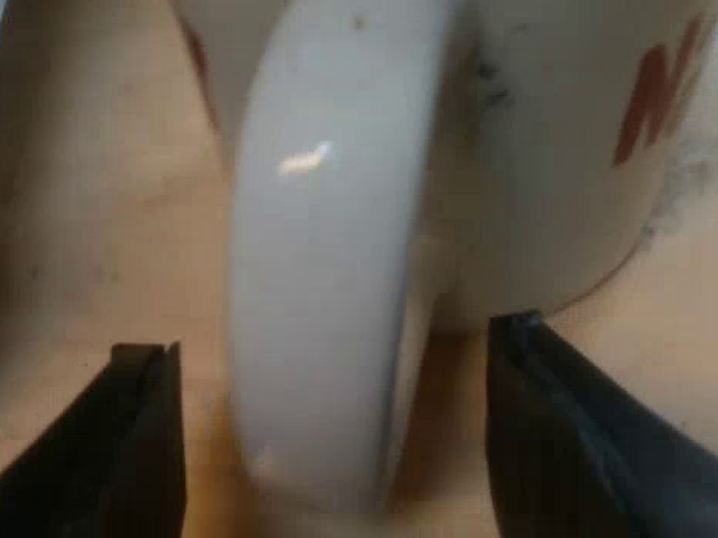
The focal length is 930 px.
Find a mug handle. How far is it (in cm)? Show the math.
Position in the image: (327, 324)
Edges: (234, 204), (413, 228)
Span in the image = sqrt((413 - 234)^2 + (228 - 204)^2) = 181 px
Actual span ≈ 1.6 cm
Depth = focal length * actual span / span in the image = 930 * 1.6 / 181 = 8.2 cm
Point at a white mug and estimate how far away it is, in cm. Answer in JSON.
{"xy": [450, 5], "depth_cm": 9.1}
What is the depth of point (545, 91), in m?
0.109
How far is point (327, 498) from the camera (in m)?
0.090
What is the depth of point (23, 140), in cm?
19.1
